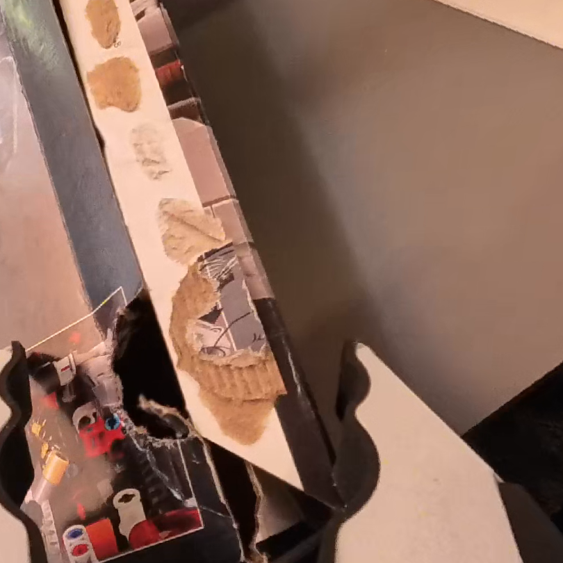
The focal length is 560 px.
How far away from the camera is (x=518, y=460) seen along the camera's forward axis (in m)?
0.759

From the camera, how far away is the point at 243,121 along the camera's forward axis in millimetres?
218

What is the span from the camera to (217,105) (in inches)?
8.81

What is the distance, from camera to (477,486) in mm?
89

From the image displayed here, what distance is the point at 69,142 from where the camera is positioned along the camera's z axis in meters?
0.152

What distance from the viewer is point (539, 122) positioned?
0.187 m

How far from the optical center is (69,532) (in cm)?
11.9

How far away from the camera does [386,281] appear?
7.32 inches
